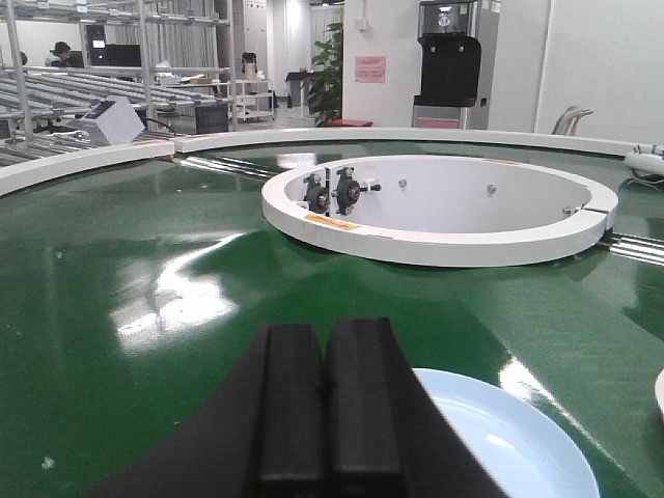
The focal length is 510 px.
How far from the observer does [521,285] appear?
59.5 cm

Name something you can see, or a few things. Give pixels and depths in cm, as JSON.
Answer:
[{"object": "light blue plate", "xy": [508, 442], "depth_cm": 34.8}]

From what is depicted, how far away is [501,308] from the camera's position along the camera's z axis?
0.54 meters

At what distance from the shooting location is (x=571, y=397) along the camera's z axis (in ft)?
1.31

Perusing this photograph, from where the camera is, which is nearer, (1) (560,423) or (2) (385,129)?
(1) (560,423)

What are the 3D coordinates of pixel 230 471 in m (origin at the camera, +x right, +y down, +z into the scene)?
(-0.012, 0.034, 0.071)

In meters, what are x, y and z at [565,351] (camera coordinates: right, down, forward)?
(0.221, 0.113, 0.462)

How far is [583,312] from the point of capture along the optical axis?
53.4 centimetres

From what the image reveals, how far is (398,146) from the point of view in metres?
1.55

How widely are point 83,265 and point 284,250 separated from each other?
0.837 ft

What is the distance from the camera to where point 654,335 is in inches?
19.29

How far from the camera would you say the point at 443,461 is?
0.07 metres

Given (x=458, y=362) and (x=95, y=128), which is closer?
(x=458, y=362)

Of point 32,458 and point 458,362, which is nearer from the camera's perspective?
point 32,458

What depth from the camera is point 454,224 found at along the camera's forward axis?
1.19 meters

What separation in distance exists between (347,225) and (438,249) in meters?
0.13

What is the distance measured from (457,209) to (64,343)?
2.992ft

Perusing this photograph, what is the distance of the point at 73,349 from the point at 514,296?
0.45m
